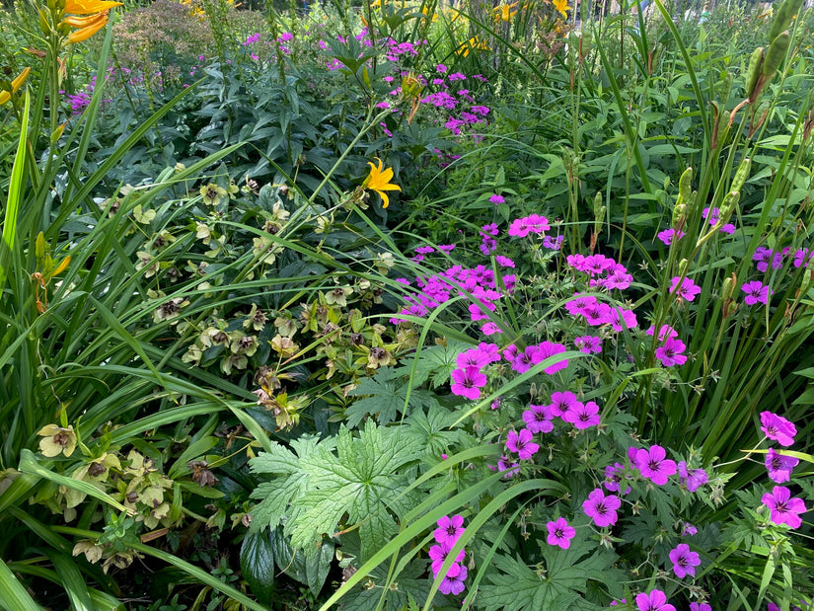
Prompt: Estimate the camera's range to the serrated green leaf near 259,563. Tell me briefly.
Response: Its depth is about 80.5 cm.

Prompt: Now find how far the surface at 205,345 is from the surface at 237,459. Tell me briefly.
Response: They're about 15.2 cm apart.

Prompt: Could you work out the distance between the serrated green leaf near 259,563 and the geranium flower cluster near 780,472? Tell me briefly.
Response: Just about 54.7 cm.

Prompt: I'm wondering how far the surface at 285,480 is from the green leaf near 353,488. Tell me briefly.
Response: The distance is about 10.2 cm.

Prompt: Camera distance of the geranium flower cluster near 780,472? Tell me briefly.
Response: About 69.0 cm.

